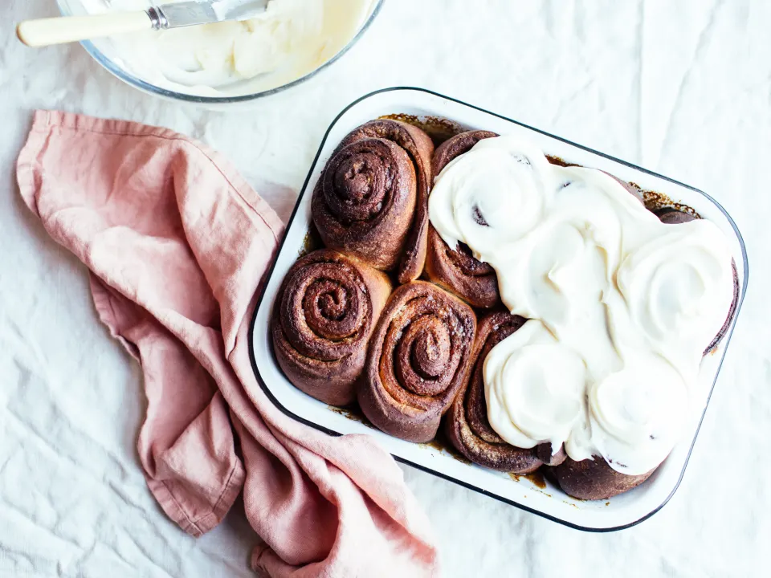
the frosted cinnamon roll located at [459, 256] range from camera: 74 cm
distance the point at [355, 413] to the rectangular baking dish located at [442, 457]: 7 cm
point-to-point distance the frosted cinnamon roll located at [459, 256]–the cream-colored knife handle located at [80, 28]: 30 cm
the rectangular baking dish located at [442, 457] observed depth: 75 cm
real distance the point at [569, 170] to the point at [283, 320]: 22 cm
